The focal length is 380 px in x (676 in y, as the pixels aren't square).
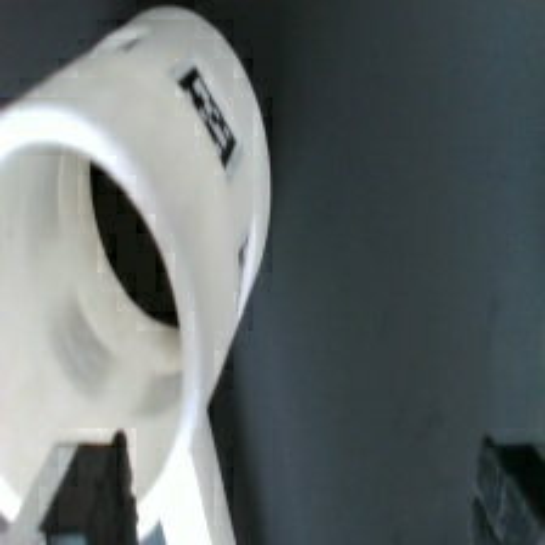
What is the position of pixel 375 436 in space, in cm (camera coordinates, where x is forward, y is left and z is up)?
(20.4, -5.3, -5.0)

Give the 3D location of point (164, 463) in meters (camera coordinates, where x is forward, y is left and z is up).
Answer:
(0.093, 0.027, -0.026)

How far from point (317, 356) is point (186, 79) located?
0.354ft

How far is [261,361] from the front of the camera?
19.6 centimetres

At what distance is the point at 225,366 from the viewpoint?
19.7 cm

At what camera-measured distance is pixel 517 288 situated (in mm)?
190

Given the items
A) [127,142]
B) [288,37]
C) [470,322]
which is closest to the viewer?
[127,142]

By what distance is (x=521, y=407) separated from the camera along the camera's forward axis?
20.2 cm

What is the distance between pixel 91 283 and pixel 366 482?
148 millimetres

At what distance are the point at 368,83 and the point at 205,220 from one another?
0.104 m

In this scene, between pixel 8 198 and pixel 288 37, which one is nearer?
pixel 8 198

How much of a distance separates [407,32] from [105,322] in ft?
0.481

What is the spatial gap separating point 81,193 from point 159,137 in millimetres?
92

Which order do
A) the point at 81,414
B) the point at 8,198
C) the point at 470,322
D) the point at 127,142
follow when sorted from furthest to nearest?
the point at 470,322, the point at 81,414, the point at 8,198, the point at 127,142

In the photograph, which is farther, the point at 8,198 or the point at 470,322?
the point at 470,322

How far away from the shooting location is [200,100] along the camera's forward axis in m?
0.122

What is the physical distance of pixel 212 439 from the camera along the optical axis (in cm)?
20.4

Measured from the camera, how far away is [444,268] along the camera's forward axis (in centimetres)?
18.8

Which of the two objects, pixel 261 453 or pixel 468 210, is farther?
pixel 261 453

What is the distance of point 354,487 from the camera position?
20.9 cm

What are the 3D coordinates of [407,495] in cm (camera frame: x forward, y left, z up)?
(21.0, -7.1, -7.0)

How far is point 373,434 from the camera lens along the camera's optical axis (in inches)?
8.03

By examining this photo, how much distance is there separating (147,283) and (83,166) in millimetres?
41
